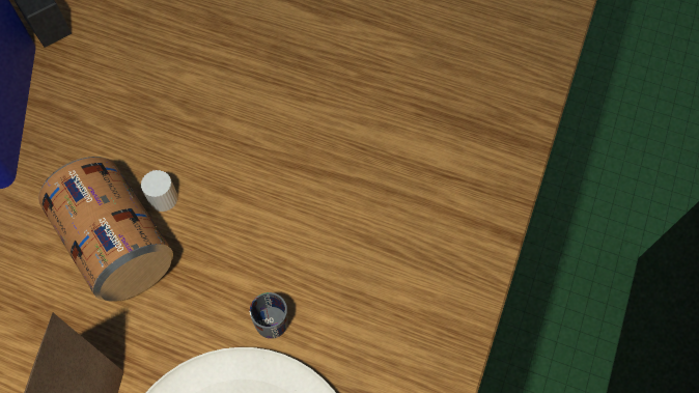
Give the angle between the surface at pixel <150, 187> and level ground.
about 0 deg
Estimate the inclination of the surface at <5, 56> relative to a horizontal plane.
about 90 deg
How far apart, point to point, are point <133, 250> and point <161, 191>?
about 0.09 metres
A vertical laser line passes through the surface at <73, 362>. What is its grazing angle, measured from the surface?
about 0 deg
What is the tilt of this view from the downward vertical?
about 27 deg
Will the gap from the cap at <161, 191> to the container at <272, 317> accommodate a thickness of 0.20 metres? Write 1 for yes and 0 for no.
0
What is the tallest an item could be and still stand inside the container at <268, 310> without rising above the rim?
about 0.03 metres
